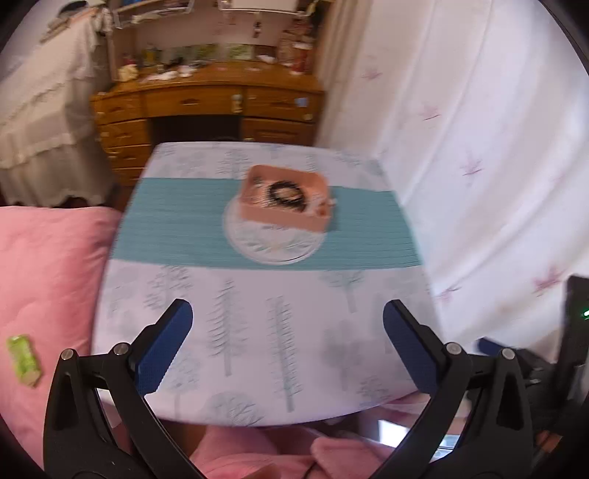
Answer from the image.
Find the distance between the point at (112, 134) and the camera. Reply in plain English.
Estimated at 87.1 centimetres.
Find the distance between the point at (352, 403) and the camera. Reply in plain English.
Estimated at 27.3 centimetres.
Find the distance between the point at (308, 265) and the camera. Reply in plain English.
Estimated at 41.7 centimetres.
Find the distance between the point at (315, 60) and the camera. Reply in plain English.
Estimated at 100.2 centimetres.
Find the distance between the point at (318, 58) and the camera. Reply in plain English.
Estimated at 96.1 centimetres.
Find the distance between the point at (434, 304) and the camera. Reply in plain English.
Estimated at 40.0 centimetres.
